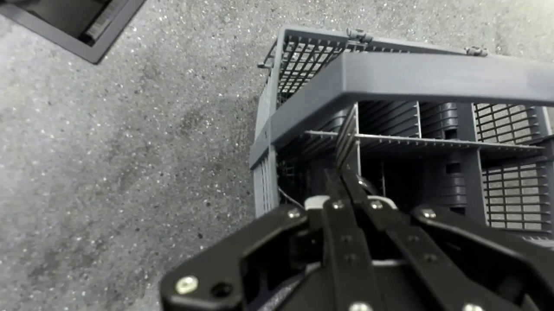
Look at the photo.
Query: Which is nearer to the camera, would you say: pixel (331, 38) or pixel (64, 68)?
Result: pixel (331, 38)
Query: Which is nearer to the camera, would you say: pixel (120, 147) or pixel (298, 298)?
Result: pixel (298, 298)
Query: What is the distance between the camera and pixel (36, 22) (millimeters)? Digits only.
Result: 299
